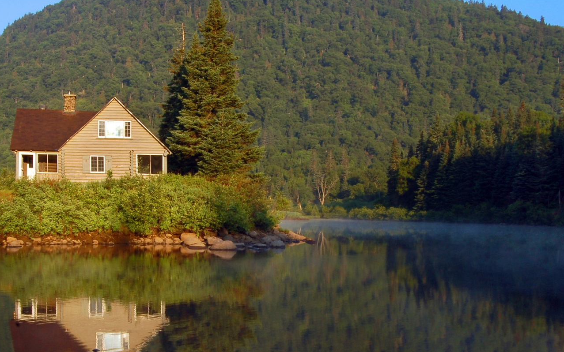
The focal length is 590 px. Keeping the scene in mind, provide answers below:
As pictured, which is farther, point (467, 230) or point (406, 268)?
point (467, 230)

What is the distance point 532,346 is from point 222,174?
26.4 m

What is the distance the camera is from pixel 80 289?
15391mm

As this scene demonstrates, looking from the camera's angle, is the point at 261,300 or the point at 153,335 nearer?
the point at 153,335

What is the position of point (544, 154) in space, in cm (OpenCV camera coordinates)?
(2977, -242, 7010)

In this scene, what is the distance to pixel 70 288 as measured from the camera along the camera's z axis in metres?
15.5

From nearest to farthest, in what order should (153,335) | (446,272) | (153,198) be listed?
(153,335) → (446,272) → (153,198)

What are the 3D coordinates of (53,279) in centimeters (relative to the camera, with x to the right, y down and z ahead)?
(-686, 312, 1698)

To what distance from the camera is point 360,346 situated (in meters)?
10.7

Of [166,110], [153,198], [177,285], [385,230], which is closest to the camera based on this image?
[177,285]

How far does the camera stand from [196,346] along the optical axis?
10.1m

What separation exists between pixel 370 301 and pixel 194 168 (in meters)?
26.9

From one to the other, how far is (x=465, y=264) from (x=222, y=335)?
1653 cm

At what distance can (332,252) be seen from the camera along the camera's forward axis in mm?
29656

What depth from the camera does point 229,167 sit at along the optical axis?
36.0 metres

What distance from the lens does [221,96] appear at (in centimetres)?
3713

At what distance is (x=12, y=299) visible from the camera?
13.6 meters

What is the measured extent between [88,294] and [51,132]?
94.7 feet

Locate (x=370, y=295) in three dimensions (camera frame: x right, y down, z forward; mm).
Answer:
(2424, 3319, 16356)

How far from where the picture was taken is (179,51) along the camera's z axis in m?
45.8

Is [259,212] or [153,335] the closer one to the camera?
[153,335]

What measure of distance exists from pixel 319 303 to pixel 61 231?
63.7 feet

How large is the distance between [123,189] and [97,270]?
40.3 ft
